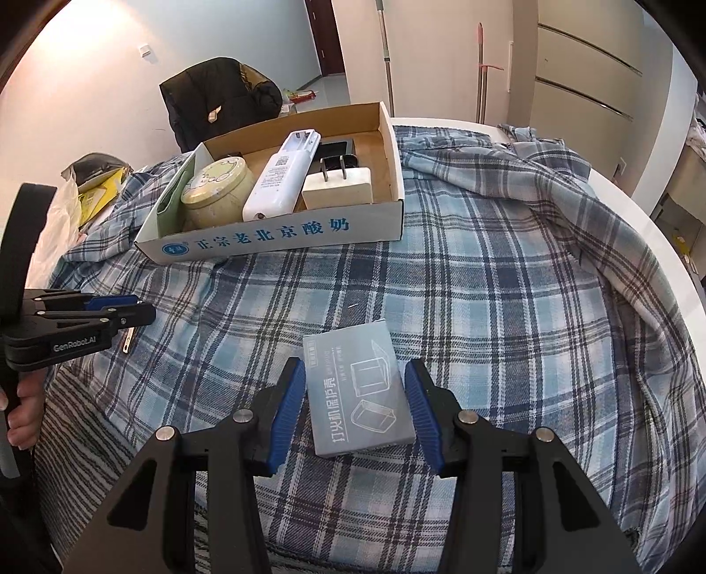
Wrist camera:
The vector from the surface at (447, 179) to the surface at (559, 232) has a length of 0.113 m.
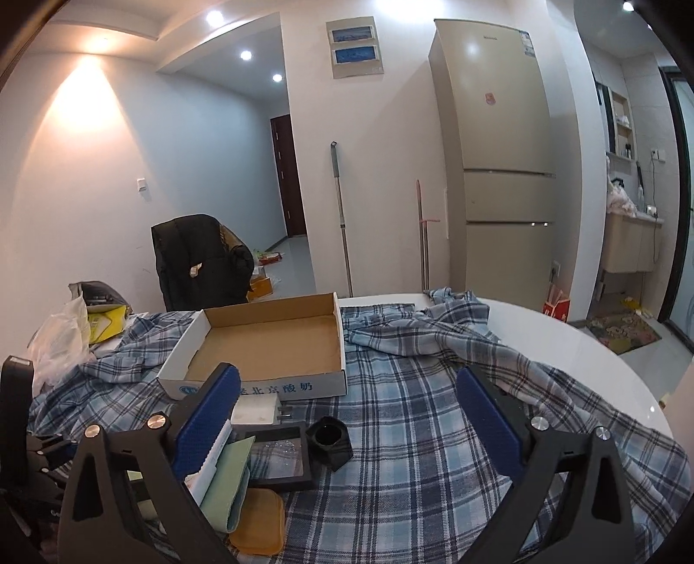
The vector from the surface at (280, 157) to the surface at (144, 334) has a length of 4.336 m.
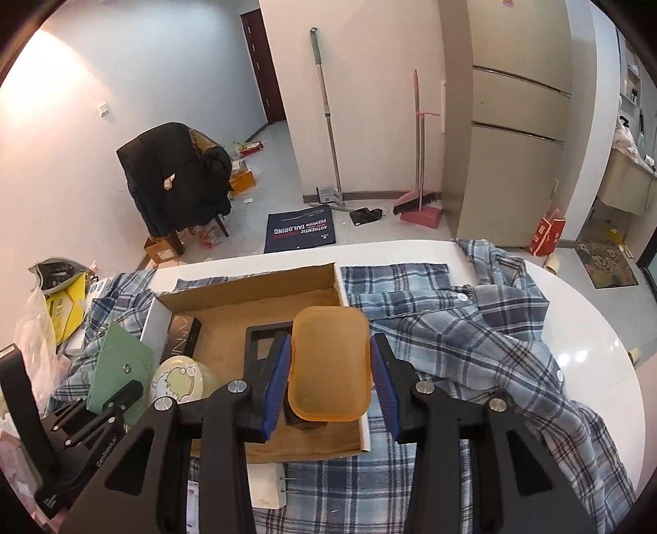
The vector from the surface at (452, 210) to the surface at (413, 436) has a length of 1.425 m.
